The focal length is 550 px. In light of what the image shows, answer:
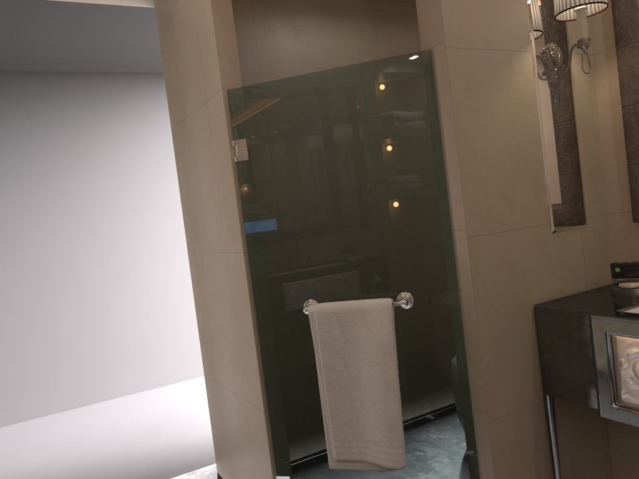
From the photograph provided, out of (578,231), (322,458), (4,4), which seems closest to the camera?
(578,231)

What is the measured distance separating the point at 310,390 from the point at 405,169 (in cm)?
227

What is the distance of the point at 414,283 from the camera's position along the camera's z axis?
512 centimetres

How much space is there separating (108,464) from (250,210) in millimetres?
2634

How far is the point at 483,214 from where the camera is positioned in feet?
6.26

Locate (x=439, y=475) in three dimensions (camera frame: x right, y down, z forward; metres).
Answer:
(0.95, 1.86, 4.35)

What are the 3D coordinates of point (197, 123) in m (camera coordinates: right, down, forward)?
(-0.54, -0.51, 2.44)

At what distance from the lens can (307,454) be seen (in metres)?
5.03

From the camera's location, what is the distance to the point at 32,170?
426 cm

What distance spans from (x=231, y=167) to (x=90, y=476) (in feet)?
6.75

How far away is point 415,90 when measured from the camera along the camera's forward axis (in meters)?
5.37

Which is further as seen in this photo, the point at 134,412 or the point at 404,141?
the point at 404,141

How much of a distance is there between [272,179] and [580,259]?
149 inches

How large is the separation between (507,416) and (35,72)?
4165 mm

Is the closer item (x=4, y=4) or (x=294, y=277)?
(x=4, y=4)

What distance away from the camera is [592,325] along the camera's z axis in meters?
1.75

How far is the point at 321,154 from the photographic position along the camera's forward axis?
5.50m

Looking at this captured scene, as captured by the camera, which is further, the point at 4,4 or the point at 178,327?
the point at 178,327

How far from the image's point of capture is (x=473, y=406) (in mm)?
1946

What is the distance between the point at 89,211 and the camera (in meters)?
4.45

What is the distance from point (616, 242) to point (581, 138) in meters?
0.45

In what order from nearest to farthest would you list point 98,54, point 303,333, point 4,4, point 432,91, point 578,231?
point 578,231 → point 4,4 → point 98,54 → point 432,91 → point 303,333

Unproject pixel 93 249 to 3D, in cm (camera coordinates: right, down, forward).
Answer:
(-182, 8, 446)
